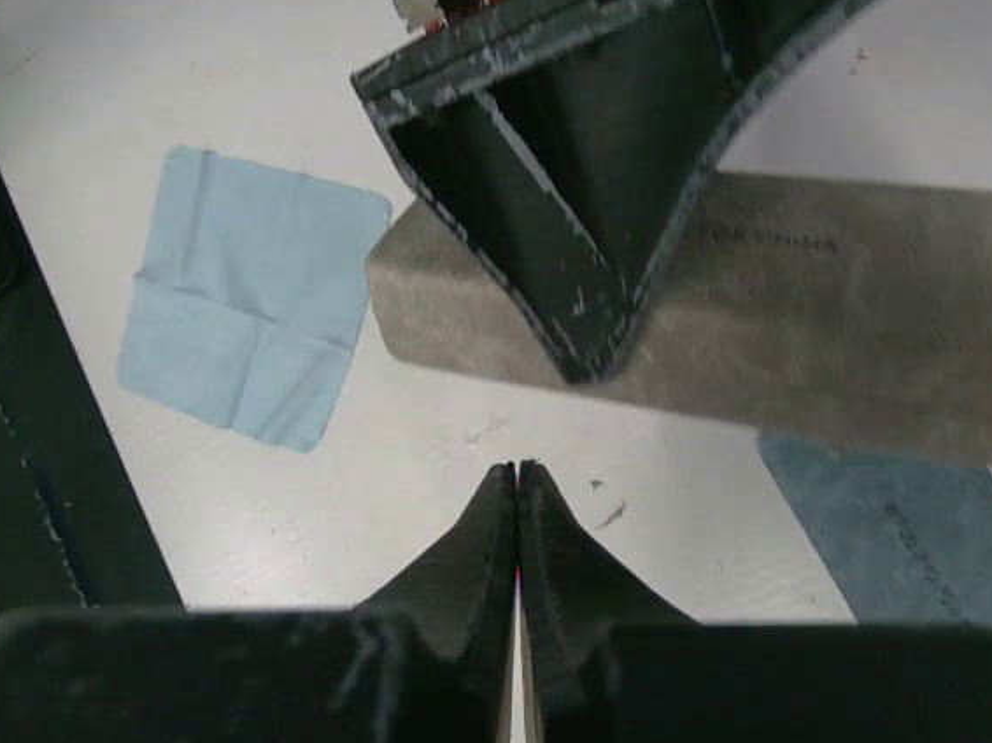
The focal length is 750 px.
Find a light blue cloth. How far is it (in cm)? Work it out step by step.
Position in the image: (253, 291)
Edge pixels: (217, 425), (282, 170)
Size in pixels = √((282 − 217)² + (425 − 170)²) = 263 px
Physical size ≈ 13.6 cm
Distance from the camera = focal length × physical size / size in pixels = 750 × 13.6 / 263 = 38.8 cm
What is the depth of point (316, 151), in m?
0.376
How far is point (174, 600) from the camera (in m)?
0.406
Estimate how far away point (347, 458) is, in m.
0.374
